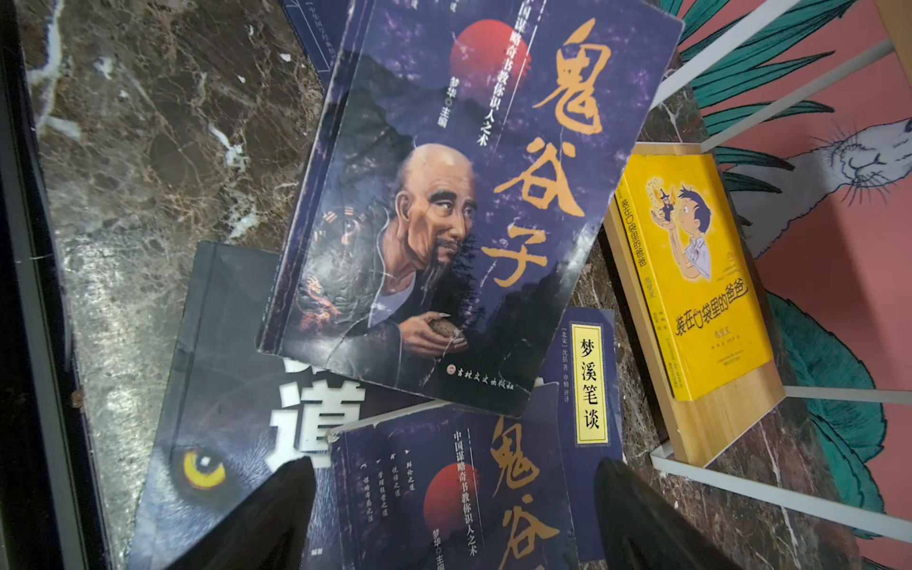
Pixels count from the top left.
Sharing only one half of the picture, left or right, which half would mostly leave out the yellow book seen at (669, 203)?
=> left
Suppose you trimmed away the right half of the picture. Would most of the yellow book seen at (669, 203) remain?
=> no
